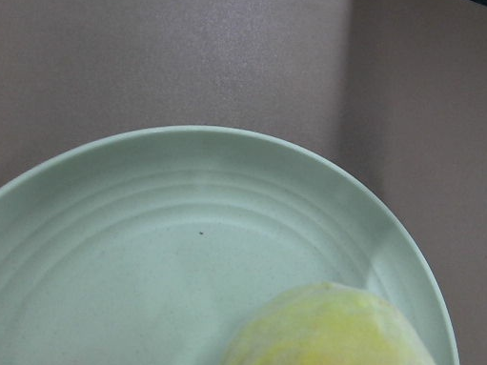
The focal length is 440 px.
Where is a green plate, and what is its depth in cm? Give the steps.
Location: (134, 246)
Edge pixels: (223, 128), (223, 348)
Size in the image = 348 - 128 = 220 px
Physical size ≈ 10.0 cm
Distance from the camera = focal length * physical size / size in the image = 440 * 10.0 / 220 = 20.0 cm
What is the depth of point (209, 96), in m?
0.22
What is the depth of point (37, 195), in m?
0.17
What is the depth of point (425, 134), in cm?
25.5
